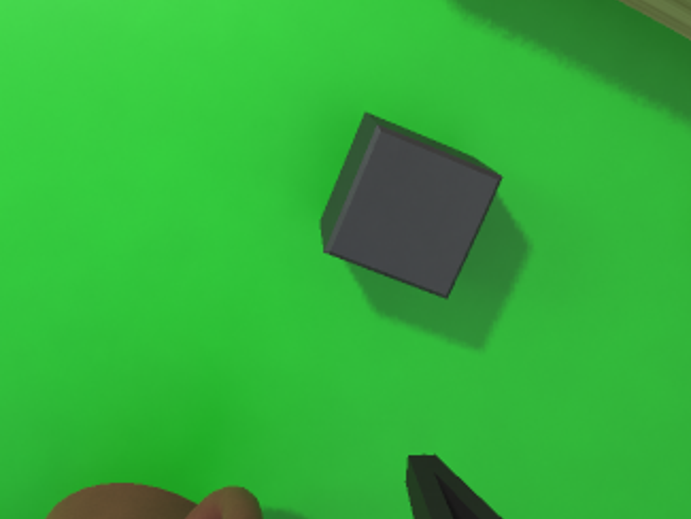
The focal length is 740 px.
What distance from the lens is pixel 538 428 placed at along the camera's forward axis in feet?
0.713

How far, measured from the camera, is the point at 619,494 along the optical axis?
22.8 cm

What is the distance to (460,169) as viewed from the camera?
0.529 feet

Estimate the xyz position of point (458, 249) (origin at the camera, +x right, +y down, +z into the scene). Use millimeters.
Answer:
(25, -2, 167)

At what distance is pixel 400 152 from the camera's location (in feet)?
0.523

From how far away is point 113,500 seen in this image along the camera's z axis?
0.671 ft

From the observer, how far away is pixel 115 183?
0.188 metres

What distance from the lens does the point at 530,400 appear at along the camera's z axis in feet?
0.703

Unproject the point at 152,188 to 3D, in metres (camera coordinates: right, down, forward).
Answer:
(-0.050, -0.018, 0.189)

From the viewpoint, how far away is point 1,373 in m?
0.201
